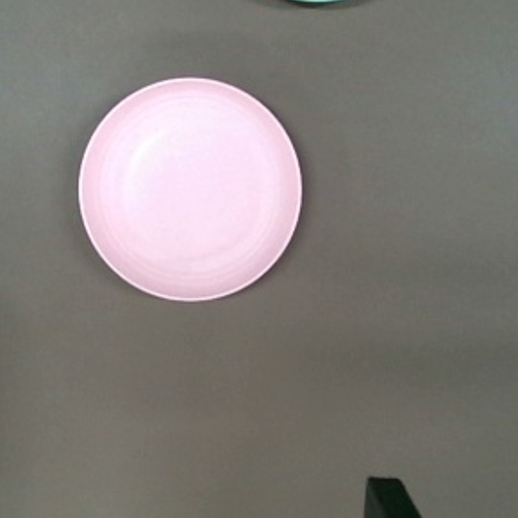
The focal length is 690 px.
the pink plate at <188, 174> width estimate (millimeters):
202
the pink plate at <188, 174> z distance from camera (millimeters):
638
